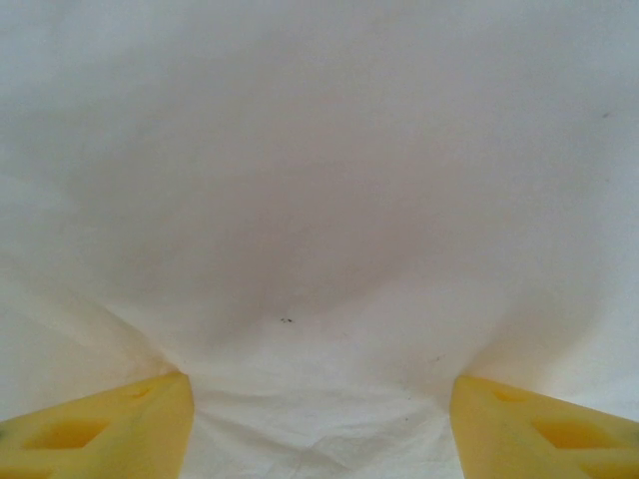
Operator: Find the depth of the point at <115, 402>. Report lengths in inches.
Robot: 2.9 in.
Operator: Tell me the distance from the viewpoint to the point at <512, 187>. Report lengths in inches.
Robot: 2.8 in.
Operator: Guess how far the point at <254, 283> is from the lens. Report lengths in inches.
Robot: 3.0 in.
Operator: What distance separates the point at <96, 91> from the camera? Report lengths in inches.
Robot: 2.4 in.
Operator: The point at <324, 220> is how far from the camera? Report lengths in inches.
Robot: 2.8 in.
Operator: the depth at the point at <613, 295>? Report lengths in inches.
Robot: 3.2 in.
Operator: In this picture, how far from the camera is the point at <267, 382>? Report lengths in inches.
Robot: 3.4 in.
